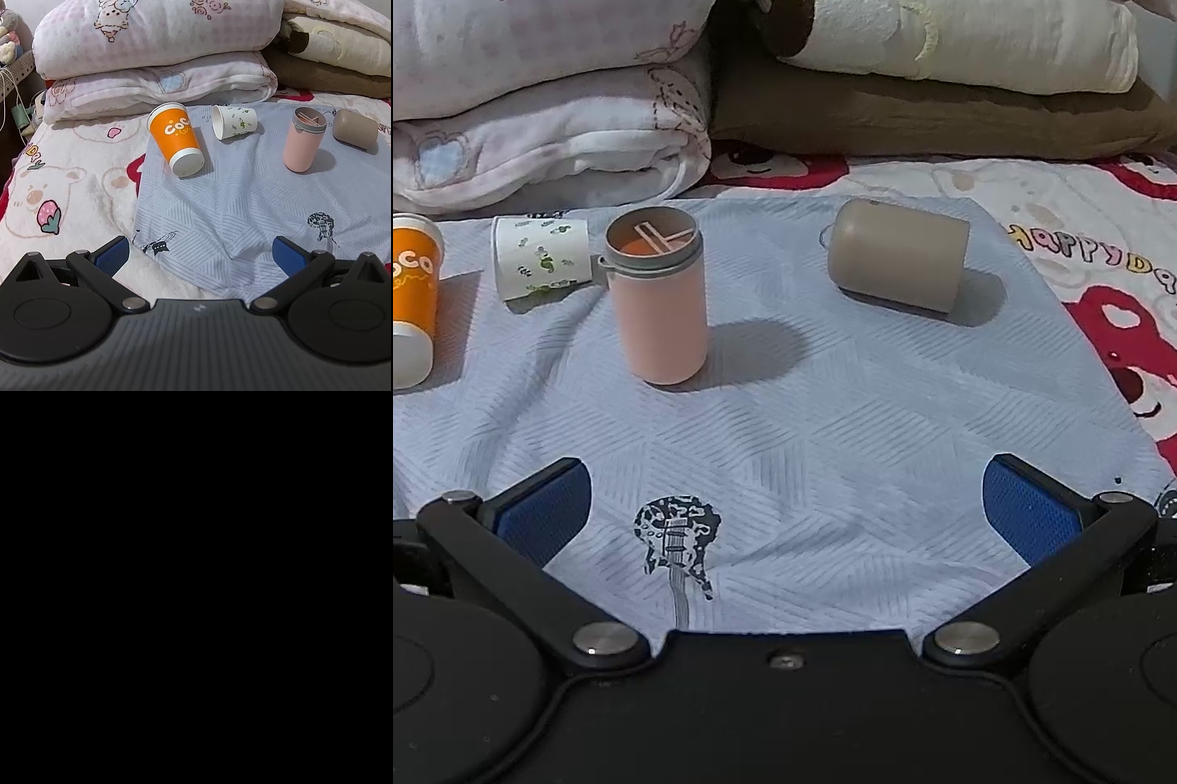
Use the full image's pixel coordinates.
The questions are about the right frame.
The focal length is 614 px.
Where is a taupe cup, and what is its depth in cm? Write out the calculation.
Pixel: (899, 264)
Endpoints: (823, 240), (963, 271)
Apparent span = sqrt((963 - 823)**2 + (271 - 240)**2) = 143 px
Actual span ~ 11.1 cm
Depth = focal length * actual span / apparent span = 614 * 11.1 / 143 = 47.7 cm
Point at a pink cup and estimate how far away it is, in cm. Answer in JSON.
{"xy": [664, 294], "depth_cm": 35.5}
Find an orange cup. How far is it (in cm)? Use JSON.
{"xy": [397, 294], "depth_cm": 38.8}
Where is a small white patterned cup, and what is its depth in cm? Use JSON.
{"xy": [542, 256], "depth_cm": 45.0}
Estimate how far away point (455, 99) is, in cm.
50.5
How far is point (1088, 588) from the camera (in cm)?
6.5
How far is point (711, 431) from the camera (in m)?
0.387
